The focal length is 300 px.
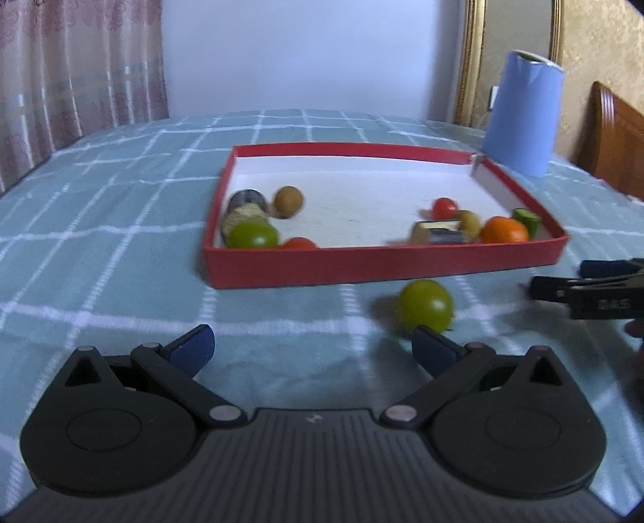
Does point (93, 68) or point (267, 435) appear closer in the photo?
point (267, 435)

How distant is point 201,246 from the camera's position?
0.715 feet

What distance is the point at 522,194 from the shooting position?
27.5 centimetres

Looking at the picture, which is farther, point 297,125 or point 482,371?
point 297,125

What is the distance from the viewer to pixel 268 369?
14.2 centimetres

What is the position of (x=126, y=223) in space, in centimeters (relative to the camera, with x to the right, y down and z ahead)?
(-17.4, -2.9, 23.9)

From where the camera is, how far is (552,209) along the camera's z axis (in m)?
0.323

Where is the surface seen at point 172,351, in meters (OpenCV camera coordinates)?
(-0.051, 0.035, 0.097)

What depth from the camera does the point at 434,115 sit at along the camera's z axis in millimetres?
989

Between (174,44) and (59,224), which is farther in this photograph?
(174,44)

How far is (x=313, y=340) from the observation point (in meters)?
0.159

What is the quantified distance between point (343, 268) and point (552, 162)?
2.368ft

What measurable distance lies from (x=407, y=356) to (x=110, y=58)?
130.2cm

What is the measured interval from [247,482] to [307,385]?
9.9 centimetres

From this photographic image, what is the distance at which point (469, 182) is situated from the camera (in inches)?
13.45

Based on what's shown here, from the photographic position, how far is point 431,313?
14.3 cm

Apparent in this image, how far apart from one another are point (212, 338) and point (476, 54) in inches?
42.84

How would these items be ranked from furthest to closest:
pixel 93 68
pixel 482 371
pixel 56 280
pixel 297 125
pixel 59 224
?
pixel 93 68
pixel 297 125
pixel 59 224
pixel 56 280
pixel 482 371

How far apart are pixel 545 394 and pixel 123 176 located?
43.1cm

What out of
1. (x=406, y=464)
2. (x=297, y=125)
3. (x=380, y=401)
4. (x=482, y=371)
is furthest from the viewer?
(x=297, y=125)

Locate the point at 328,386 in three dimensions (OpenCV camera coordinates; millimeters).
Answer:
(7, 64, 135)

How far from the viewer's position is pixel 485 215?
0.281 metres

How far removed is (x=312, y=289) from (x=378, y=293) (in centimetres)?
4.3
